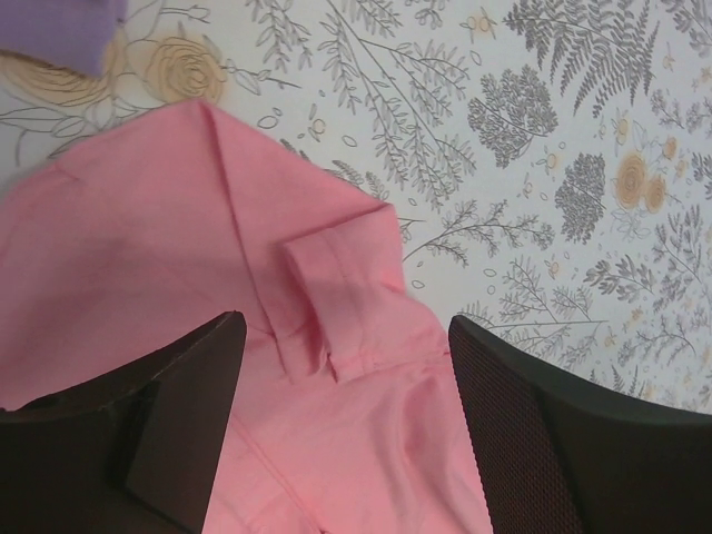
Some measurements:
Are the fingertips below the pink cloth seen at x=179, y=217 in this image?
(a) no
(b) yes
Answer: b
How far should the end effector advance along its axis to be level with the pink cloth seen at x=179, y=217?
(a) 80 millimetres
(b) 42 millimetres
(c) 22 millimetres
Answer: b
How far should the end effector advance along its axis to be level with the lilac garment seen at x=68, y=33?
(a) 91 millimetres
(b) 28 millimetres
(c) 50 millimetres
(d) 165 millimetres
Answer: c
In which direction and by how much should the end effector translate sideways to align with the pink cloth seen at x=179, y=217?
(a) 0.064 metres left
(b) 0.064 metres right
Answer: a
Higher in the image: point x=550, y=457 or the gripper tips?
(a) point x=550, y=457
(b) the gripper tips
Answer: b
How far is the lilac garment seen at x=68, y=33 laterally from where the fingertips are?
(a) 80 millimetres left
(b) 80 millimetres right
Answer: a
